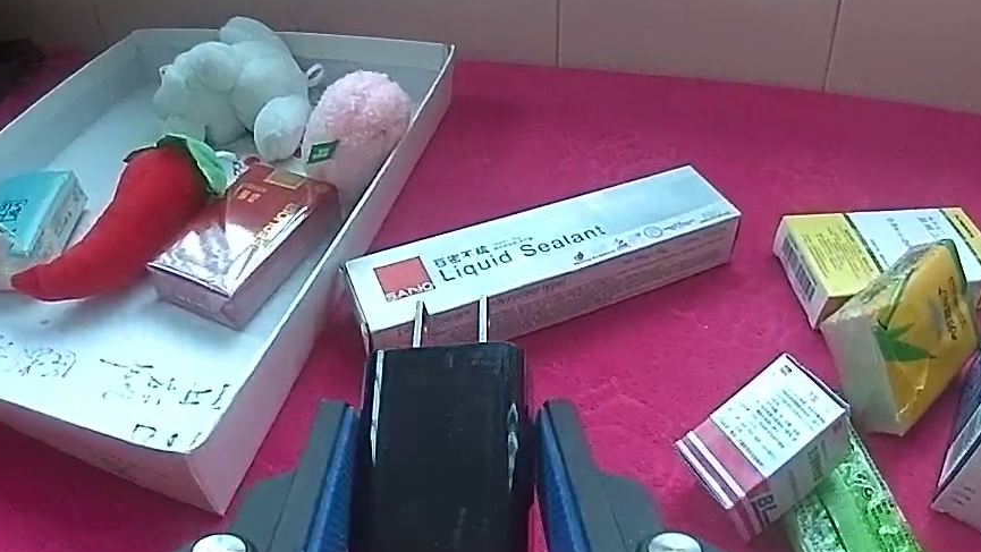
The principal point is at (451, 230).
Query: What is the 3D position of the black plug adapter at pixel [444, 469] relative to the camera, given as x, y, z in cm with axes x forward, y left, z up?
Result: (10.9, 0.0, -3.7)
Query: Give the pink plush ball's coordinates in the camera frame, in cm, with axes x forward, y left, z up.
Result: (31.3, 3.7, 5.6)
